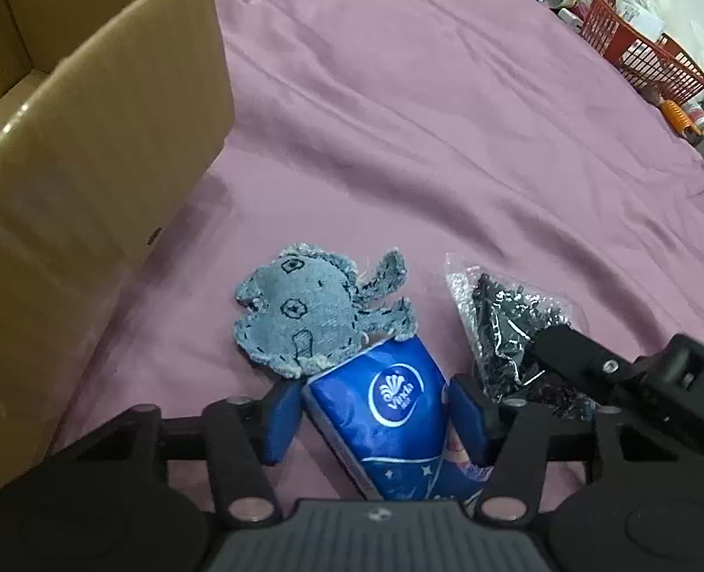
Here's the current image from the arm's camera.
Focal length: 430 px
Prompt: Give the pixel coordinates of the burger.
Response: I can't spot any burger.

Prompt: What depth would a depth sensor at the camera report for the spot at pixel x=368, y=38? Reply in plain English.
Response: It's roughly 27.6cm from the lens.

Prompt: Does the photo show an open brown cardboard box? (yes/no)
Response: yes

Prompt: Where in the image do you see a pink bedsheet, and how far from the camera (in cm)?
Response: x=440, y=96, 26.5cm

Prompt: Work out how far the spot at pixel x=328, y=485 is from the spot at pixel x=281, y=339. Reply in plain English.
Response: About 5.6cm apart.

